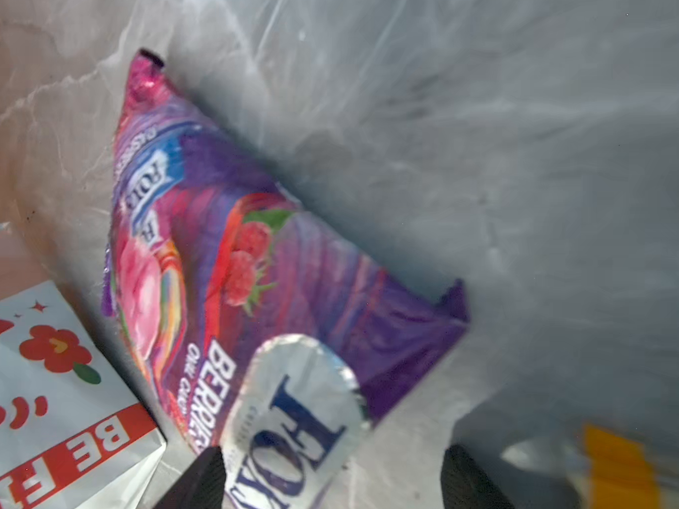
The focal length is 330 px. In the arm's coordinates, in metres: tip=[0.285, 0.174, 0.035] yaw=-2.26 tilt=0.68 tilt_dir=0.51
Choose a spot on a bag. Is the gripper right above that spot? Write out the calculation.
Bag: at (17, 444)
Going straight down, the gripper lands at: (327, 463)
Offset right in the image ≈ -0.166 m
Offset up in the image ≈ -0.049 m (measured parallel to the ground, though from here the point appears above the landing spot)
Image right, in the arm's axes = (cos(yaw), sin(yaw)) = (cos(-2.26), sin(-2.26)) = (-0.636, -0.772)
Image up, in the arm's axes = (-sin(yaw), cos(yaw)) = (0.772, -0.636)
Move = offset right × image right + offset up × image up = -0.166 × (-0.636, -0.772) + (-0.049) × (0.772, -0.636) = (0.068, 0.159) m
Goal = tip + move = (0.285, 0.174) + (0.068, 0.159) = (0.353, 0.333) m
Length of the move = √(0.068² + 0.159²) = 0.173 m
Lined up (within 0.02 m)? 0.173 ≥ 0.02, so no
